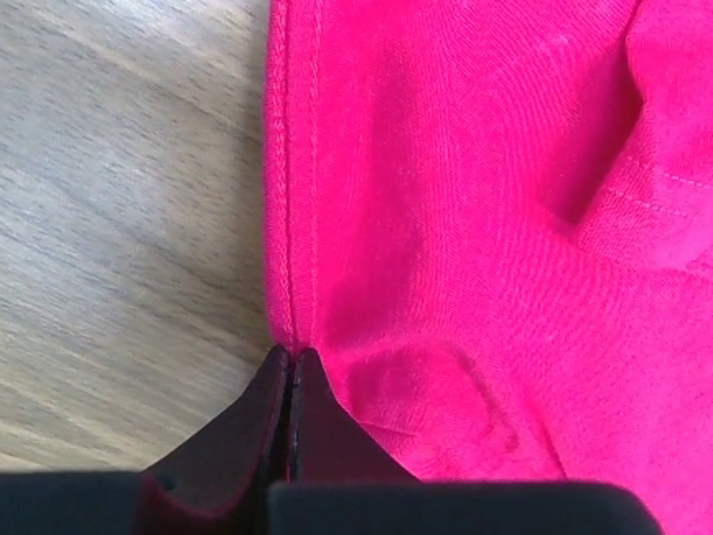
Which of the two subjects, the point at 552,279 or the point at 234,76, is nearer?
the point at 234,76

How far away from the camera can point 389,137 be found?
148mm

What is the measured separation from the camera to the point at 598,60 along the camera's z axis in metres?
0.15

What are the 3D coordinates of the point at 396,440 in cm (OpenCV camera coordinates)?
(1.0, 4.6, 17.1)

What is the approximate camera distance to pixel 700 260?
17.3cm

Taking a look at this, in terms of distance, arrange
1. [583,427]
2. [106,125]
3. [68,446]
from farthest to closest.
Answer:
[583,427]
[68,446]
[106,125]

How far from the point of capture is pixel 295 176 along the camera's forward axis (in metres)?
0.14

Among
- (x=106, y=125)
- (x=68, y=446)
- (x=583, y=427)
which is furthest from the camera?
(x=583, y=427)

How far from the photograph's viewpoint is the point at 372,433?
16.9 cm

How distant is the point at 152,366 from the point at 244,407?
0.06 metres

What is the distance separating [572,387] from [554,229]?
0.152ft

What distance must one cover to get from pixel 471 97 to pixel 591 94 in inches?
1.13

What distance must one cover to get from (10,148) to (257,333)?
71 millimetres

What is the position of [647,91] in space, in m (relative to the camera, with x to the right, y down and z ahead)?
(0.064, -0.039, 0.145)

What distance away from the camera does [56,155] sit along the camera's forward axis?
0.14 metres

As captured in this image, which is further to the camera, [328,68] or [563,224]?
[563,224]

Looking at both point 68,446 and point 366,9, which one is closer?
point 366,9

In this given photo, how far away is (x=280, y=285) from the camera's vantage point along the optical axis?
0.487 ft

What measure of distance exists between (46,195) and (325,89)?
0.219 feet

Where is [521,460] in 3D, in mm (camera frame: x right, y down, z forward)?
(46, 54, 180)

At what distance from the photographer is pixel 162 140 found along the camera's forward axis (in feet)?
0.47

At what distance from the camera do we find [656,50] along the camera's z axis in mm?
150

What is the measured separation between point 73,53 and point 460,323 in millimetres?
108
